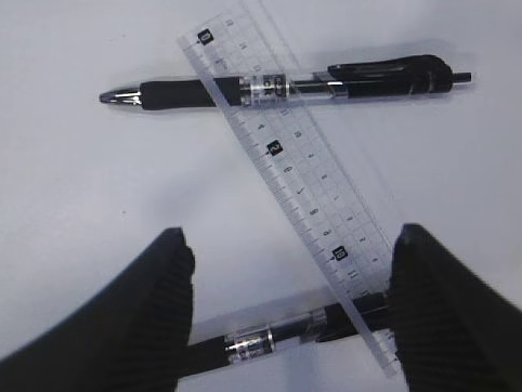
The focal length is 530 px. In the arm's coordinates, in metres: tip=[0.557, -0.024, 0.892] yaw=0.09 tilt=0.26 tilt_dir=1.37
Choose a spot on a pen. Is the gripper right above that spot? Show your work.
Pen: at (418, 74)
Where the gripper would land: (267, 153)
Gap right in the image: about 0.062 m
Gap up in the image: about 0.031 m
Image right, in the arm's axes = (cos(yaw), sin(yaw)) = (cos(0.09), sin(0.09)) = (0.996, 0.090)
Image up, in the arm's axes = (-sin(yaw), cos(yaw)) = (-0.090, 0.996)
Move = gap right * image right + gap up * image up = 0.062 * (0.996, 0.090) + 0.031 * (-0.090, 0.996) = (0.059, 0.036) m
New position = tip + move = (0.557, -0.024) + (0.059, 0.036) = (0.616, 0.012) m
Length of the move = sqrt(0.059^2 + 0.036^2) = 0.069 m
Lined up (within 0.02 m)? 0.069 >= 0.02, so no
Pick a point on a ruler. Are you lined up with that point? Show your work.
Ruler: at (240, 41)
Where the gripper would land: (267, 153)
Gap right in the image: about -0.009 m
Gap up in the image: about 0.043 m
Image right, in the arm's axes = (cos(yaw), sin(yaw)) = (cos(0.09), sin(0.09)) = (0.996, 0.090)
Image up, in the arm's axes = (-sin(yaw), cos(yaw)) = (-0.090, 0.996)
Move = gap right * image right + gap up * image up = -0.009 * (0.996, 0.090) + 0.043 * (-0.090, 0.996) = (-0.013, 0.042) m
New position = tip + move = (0.557, -0.024) + (-0.013, 0.042) = (0.544, 0.018) m
Length of the move = sqrt((-0.013)^2 + 0.042^2) = 0.044 m
Lined up (within 0.02 m)? 0.044 >= 0.02, so no
